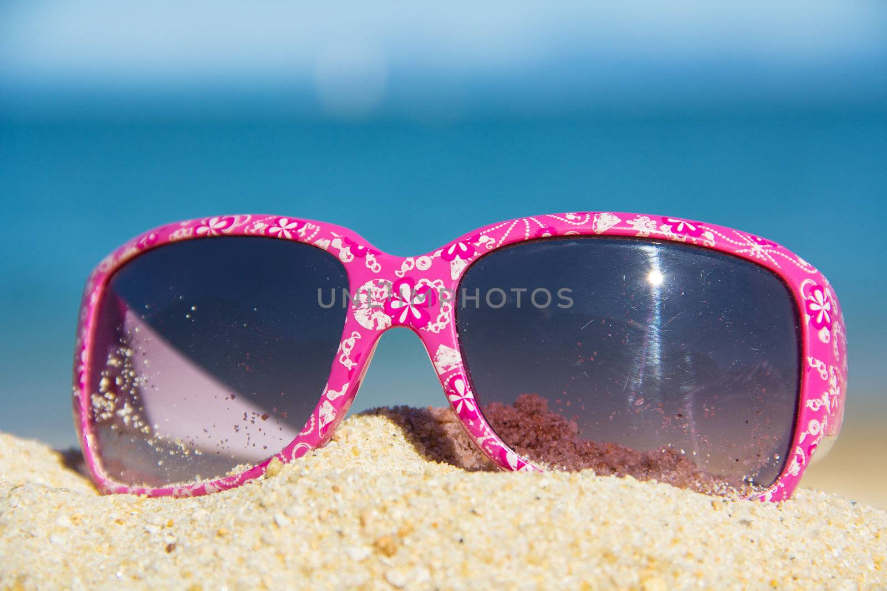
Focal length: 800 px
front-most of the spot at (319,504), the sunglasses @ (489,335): spot at (319,504)
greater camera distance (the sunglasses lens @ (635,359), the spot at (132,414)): spot at (132,414)
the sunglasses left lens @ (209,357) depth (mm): 150
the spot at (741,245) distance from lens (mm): 131
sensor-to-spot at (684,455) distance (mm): 128
